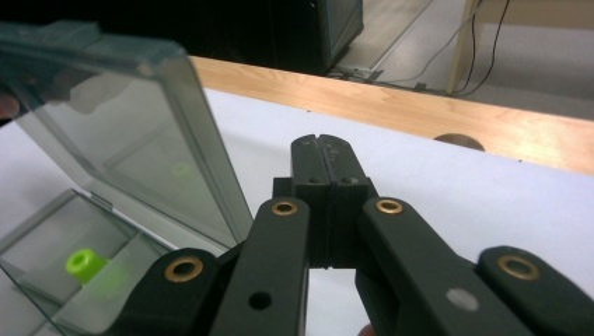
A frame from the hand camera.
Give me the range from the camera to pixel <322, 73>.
I'd estimate 154.5 centimeters.
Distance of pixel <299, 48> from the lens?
Its depth is about 146.4 centimeters.
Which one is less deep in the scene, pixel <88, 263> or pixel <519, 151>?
pixel <88, 263>
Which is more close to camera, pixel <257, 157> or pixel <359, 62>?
Pixel <257, 157> is closest.
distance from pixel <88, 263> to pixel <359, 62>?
~181.1 centimeters
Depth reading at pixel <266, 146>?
It's about 31.1 centimeters away.
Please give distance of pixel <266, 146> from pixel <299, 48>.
Just about 128.0 centimeters.
